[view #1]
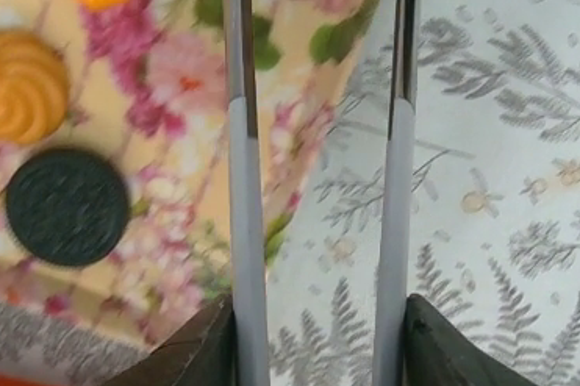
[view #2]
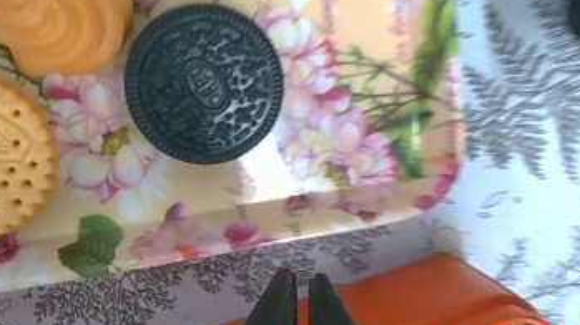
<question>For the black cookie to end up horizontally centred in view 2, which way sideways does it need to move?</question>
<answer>right</answer>
